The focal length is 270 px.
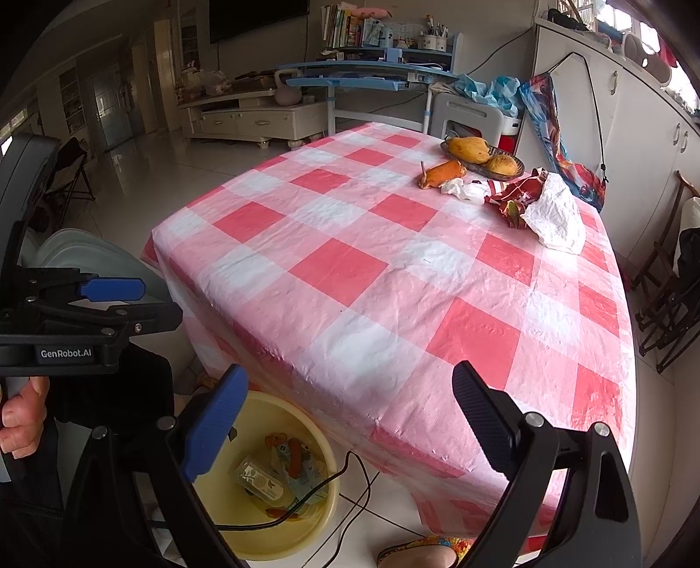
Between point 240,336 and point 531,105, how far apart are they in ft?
3.975

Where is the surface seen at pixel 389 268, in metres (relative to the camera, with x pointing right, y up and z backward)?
(0.030, 0.017, -0.200)

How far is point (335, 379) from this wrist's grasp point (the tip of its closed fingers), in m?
0.021

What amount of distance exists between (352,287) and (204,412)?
13.4 centimetres

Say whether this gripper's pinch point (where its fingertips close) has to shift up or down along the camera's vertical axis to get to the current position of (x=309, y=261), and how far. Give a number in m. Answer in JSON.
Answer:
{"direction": "up", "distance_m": 0.060}

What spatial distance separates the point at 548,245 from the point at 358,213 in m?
0.202

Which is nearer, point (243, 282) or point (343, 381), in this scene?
point (343, 381)

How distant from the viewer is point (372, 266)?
20.1 centimetres

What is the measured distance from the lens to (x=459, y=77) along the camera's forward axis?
801 millimetres

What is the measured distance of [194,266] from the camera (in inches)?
7.92

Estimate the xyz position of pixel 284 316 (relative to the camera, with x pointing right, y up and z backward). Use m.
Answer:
(-0.042, -0.016, -0.171)

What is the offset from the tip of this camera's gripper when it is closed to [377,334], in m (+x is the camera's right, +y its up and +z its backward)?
(0.016, 0.010, -0.034)

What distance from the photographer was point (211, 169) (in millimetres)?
1446

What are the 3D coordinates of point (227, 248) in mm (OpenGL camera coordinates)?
(-106, 37, -216)

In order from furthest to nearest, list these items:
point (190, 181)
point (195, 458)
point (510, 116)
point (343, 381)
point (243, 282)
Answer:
point (190, 181), point (510, 116), point (243, 282), point (343, 381), point (195, 458)

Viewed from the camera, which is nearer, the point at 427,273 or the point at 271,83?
the point at 427,273

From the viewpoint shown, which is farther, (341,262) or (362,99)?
(362,99)

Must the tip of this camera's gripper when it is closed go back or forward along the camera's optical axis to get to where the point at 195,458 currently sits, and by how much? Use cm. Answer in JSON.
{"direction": "back", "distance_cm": 7.2}

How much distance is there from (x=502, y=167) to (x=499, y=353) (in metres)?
0.304

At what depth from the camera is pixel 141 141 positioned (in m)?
2.320

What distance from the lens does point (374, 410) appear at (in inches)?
5.23

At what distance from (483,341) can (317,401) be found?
0.113 m

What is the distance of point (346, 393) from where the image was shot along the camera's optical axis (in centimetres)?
13.9

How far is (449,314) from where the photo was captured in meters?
0.173

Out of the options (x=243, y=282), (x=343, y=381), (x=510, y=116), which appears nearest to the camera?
(x=343, y=381)

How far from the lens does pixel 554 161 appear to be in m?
0.773

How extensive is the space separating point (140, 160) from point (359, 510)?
301.2 centimetres
